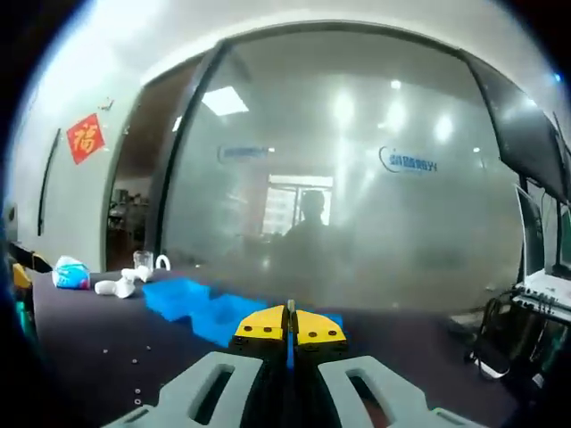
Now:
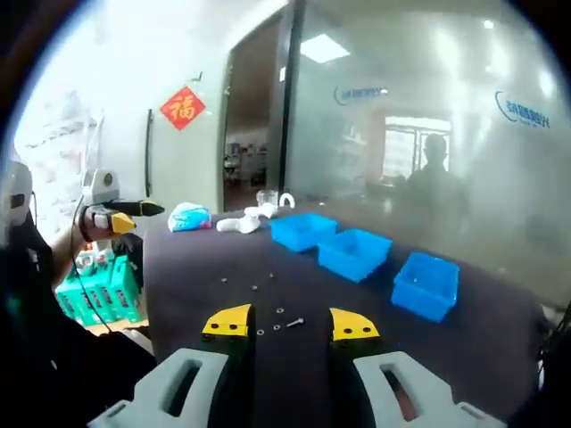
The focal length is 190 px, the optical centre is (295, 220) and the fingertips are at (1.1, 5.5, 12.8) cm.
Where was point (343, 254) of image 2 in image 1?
[216, 321]
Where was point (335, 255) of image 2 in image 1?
[209, 323]
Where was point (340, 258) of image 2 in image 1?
[213, 325]
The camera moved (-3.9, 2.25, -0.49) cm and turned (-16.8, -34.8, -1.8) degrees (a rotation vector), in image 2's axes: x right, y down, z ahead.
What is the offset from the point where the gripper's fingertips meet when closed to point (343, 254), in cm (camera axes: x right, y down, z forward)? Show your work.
In image 1: (216, 321)
Lens distortion: too large to triangulate
Estimated depth ≈ 35.7 cm
Right of the camera ≈ 9.5 cm
Down from the camera ≈ 6.7 cm
From the fingertips = (right, down, depth) − fingertips = (9.5, 6.7, 35.7) − (1.1, 5.5, 12.8) = (8.4, 1.2, 22.9) cm
Is that point where the fingertips would close? no
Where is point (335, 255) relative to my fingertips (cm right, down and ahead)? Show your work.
In image 1: (209, 323)
Lens distortion: too large to triangulate
Estimated depth ≈ 37.4 cm
Right of the camera ≈ 8.2 cm
Down from the camera ≈ 7.2 cm
From the fingertips = (right, down, depth) − fingertips = (8.2, 7.2, 37.4) − (1.1, 5.5, 12.8) = (7.1, 1.7, 24.6) cm
Is that point where the fingertips would close? no
